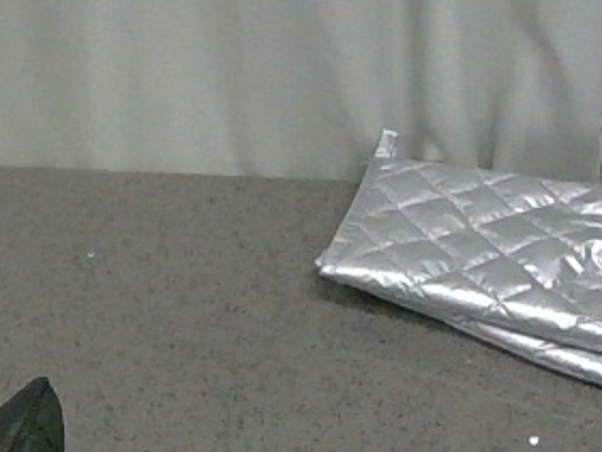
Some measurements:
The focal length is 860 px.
How far is the point at column 523, row 236 from where the picture was taken? Tell me briefly. Answer: Estimated at 0.533 m.
Which one is closer up, the point at column 183, row 360 or the point at column 448, row 136? Answer in a sentence. Answer: The point at column 183, row 360 is in front.
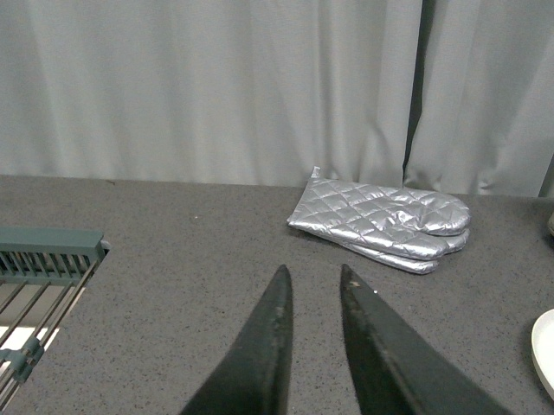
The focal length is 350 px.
How far is the point at column 304, row 213 from where the picture was taken? Tell me briefly. Answer: Estimated at 0.515 m.
Which one is closer up, the point at column 370, row 181 or the point at column 71, row 235? Answer in a sentence. Answer: The point at column 71, row 235 is in front.
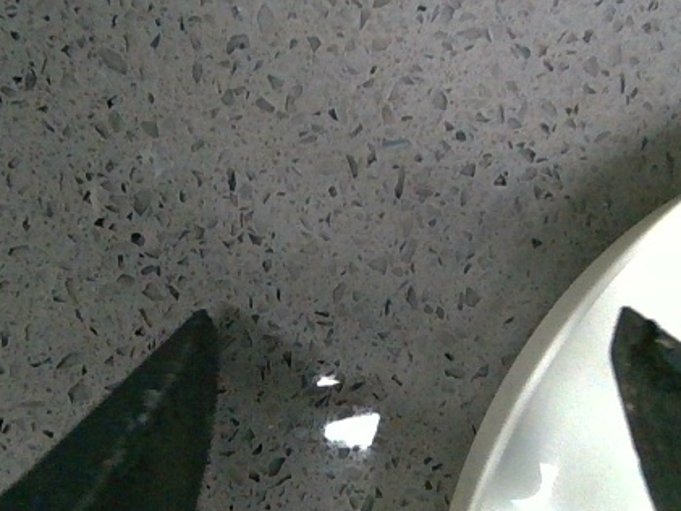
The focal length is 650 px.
How far is the point at column 649, row 115 from where the picture was taken? Tell me briefly. Answer: Estimated at 0.120 m.
